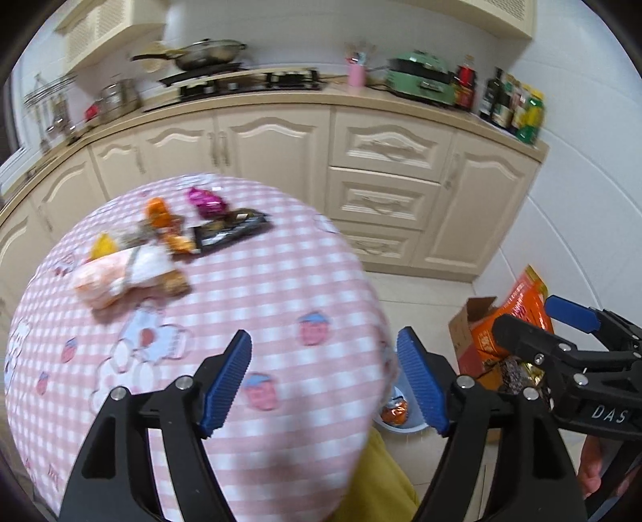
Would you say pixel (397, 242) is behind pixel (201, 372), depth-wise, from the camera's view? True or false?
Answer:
True.
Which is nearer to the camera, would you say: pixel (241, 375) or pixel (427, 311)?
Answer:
pixel (241, 375)
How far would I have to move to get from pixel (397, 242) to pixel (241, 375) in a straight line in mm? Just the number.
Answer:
1000
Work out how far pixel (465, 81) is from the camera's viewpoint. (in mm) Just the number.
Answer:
709
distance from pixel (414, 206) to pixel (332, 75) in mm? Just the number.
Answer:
779
